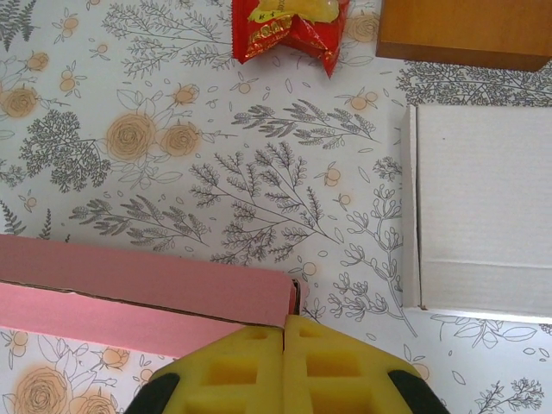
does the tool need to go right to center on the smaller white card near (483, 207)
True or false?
True.

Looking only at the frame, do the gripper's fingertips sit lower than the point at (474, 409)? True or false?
False.

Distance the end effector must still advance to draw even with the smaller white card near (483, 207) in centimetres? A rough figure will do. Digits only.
11

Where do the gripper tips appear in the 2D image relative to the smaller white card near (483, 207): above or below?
Below.

